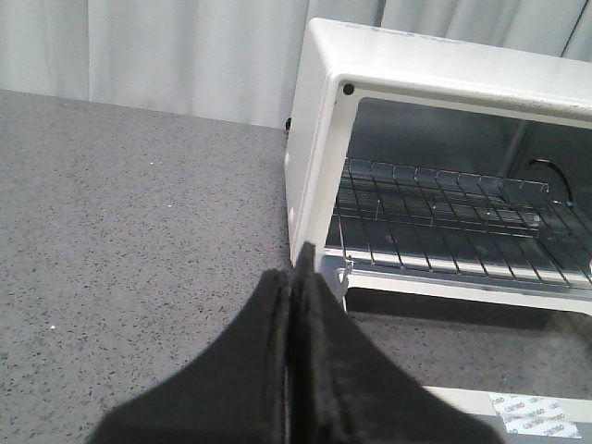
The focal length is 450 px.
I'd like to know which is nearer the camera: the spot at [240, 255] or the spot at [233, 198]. the spot at [240, 255]
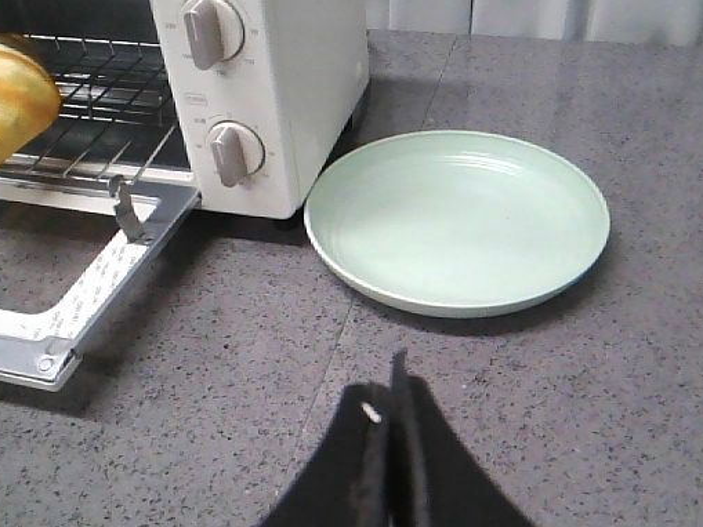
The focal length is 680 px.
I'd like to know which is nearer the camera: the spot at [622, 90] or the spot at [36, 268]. the spot at [36, 268]
